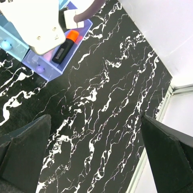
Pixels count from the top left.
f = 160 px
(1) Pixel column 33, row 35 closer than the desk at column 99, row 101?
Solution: Yes
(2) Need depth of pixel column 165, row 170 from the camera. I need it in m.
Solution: 0.096 m
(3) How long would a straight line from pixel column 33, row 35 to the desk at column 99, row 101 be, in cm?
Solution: 30.9 cm
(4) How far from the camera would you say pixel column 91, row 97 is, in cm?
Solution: 44.2 cm
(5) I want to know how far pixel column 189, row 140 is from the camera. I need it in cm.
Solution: 8.5 cm
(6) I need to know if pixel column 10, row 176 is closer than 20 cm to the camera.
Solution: Yes
